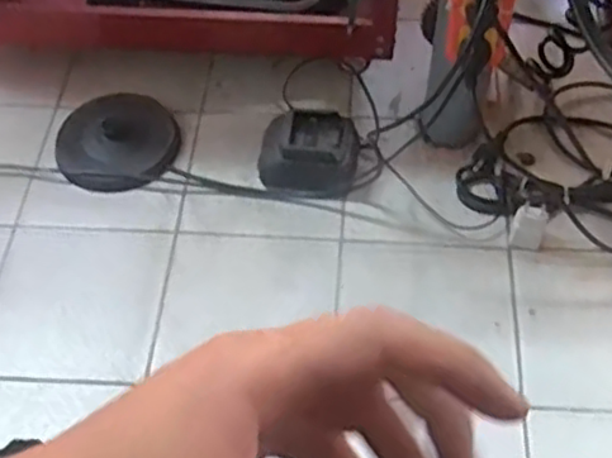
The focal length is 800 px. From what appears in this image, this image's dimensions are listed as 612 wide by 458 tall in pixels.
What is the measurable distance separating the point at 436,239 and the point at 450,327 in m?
0.116

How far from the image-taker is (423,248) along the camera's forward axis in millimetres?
936

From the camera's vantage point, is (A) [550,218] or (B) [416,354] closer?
(B) [416,354]

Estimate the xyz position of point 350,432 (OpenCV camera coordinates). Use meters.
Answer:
(0.015, 0.067, 0.263)

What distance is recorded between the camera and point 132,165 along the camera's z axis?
1.003 meters

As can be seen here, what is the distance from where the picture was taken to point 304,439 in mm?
263

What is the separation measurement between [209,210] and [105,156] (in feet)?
0.506

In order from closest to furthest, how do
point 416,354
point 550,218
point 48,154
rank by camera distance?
point 416,354 → point 550,218 → point 48,154

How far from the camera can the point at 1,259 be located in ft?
3.171

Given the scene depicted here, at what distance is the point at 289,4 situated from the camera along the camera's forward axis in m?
1.035

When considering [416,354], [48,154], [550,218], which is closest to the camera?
[416,354]

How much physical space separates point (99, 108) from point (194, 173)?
0.157m

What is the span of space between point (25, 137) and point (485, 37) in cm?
59.0

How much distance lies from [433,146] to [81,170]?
44.1cm

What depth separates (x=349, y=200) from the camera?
966 millimetres

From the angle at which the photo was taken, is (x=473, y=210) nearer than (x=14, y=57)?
Yes

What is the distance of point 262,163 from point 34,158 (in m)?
0.296

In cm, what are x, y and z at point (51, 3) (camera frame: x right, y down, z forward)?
(-34.6, -30.7, 109.1)

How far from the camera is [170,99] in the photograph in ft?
3.484

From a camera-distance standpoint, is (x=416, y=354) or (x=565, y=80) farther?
(x=565, y=80)

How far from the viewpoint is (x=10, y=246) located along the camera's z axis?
971mm

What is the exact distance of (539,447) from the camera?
0.788 meters

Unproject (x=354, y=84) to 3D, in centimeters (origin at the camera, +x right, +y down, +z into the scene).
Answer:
(6.3, -19.0, 104.7)
